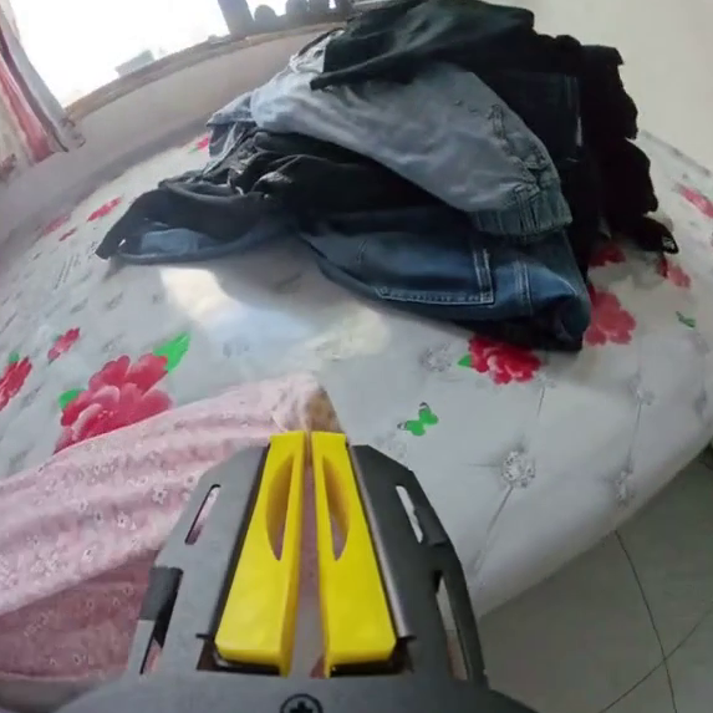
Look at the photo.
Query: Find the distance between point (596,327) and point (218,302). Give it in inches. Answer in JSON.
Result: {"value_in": 18.8}
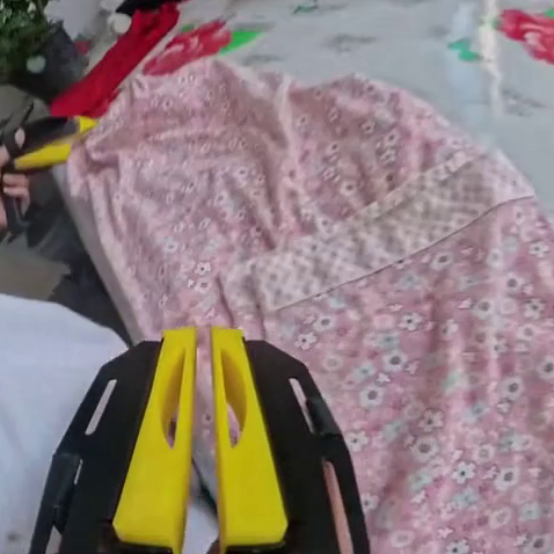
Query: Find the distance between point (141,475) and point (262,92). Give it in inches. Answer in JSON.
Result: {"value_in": 15.1}
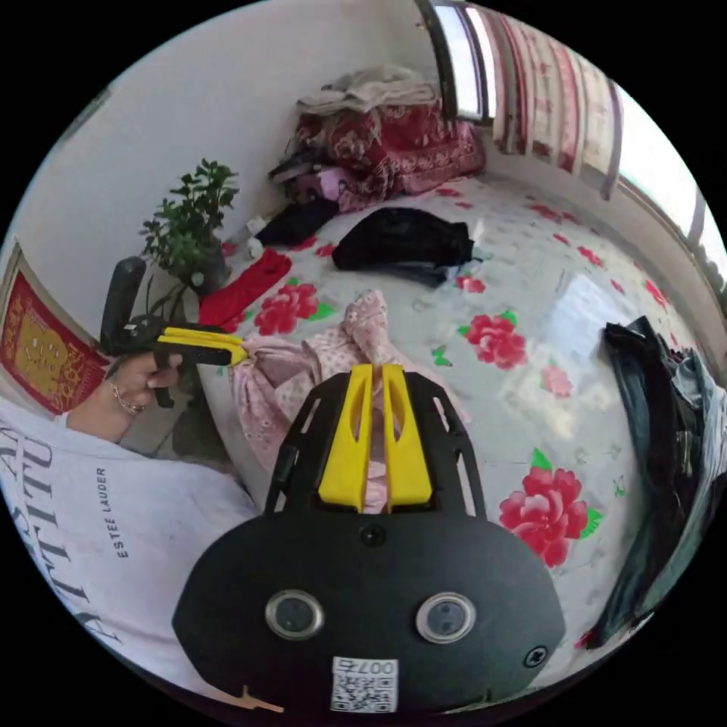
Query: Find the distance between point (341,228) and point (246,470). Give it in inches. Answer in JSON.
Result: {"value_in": 32.0}
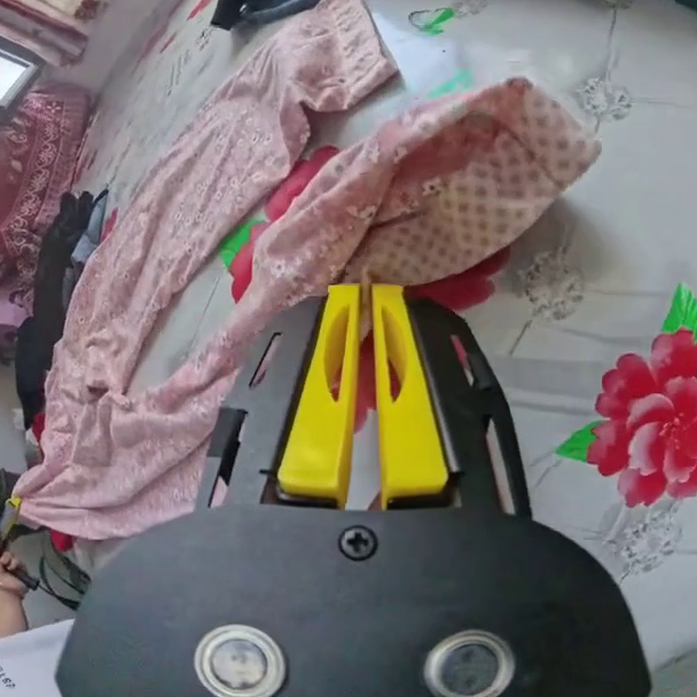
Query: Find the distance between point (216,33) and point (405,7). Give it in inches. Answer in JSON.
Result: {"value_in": 16.9}
